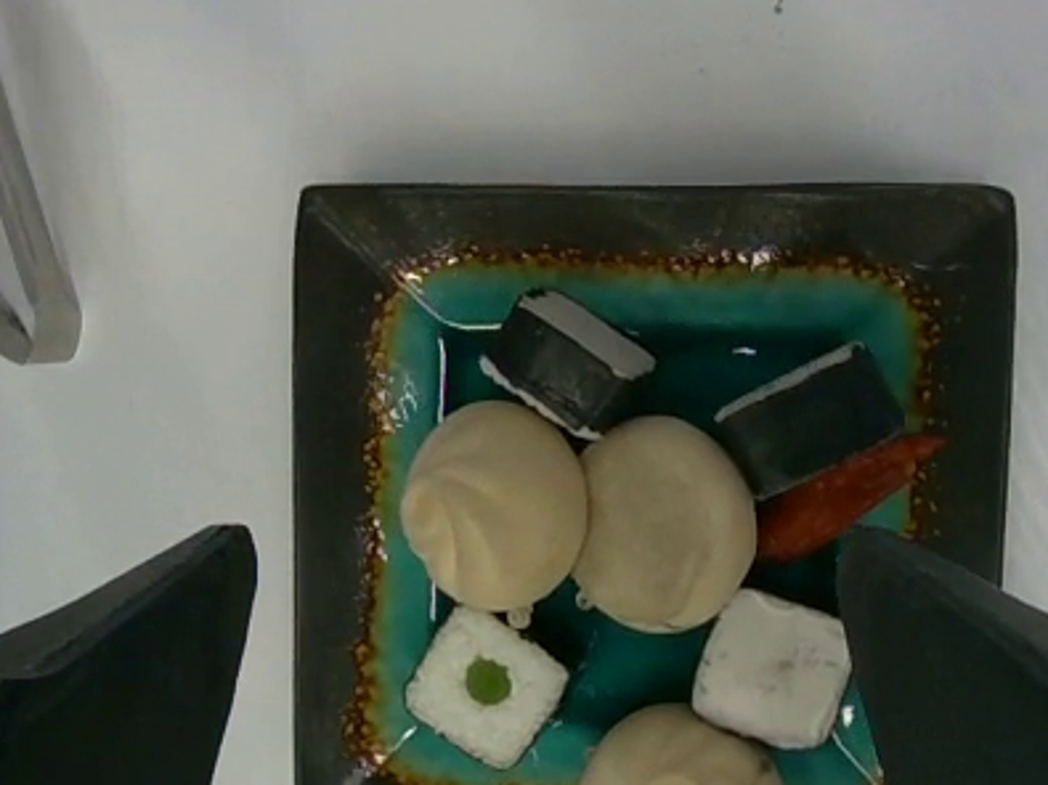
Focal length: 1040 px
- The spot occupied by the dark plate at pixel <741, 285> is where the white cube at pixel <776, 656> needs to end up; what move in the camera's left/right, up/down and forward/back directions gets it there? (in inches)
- 0.3 inches left, 4.1 inches up, 0.5 inches forward
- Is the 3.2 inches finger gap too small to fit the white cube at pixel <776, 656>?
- No
